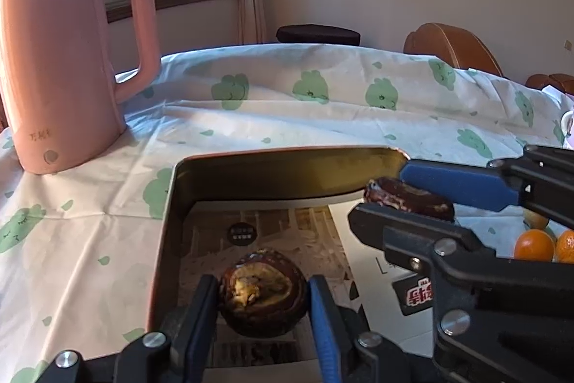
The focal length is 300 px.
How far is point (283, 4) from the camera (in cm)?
203.4
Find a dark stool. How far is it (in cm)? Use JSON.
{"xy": [318, 34], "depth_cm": 170.2}
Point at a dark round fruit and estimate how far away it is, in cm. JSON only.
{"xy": [264, 291], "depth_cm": 10.4}
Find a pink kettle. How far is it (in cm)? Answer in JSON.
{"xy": [61, 93], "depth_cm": 21.8}
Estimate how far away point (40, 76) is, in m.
0.20
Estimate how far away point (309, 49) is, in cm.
34.5
